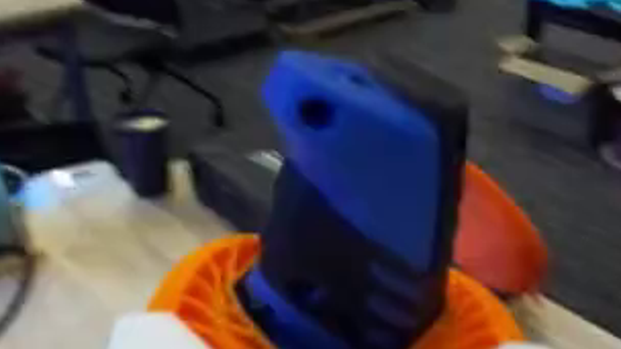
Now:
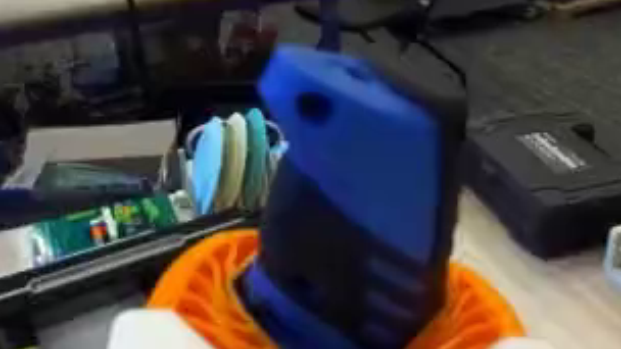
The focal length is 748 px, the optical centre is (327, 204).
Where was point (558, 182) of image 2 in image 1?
hidden
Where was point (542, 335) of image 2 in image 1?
hidden
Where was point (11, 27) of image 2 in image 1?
out of view
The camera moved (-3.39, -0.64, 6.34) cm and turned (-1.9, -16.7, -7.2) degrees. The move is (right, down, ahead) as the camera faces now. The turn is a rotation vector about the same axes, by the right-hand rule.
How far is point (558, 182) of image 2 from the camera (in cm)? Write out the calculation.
In image 1: hidden, so can't triangulate
Depth ≈ 76.9 cm
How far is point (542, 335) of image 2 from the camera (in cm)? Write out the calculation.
In image 1: hidden, so can't triangulate
Depth ≈ 67.1 cm
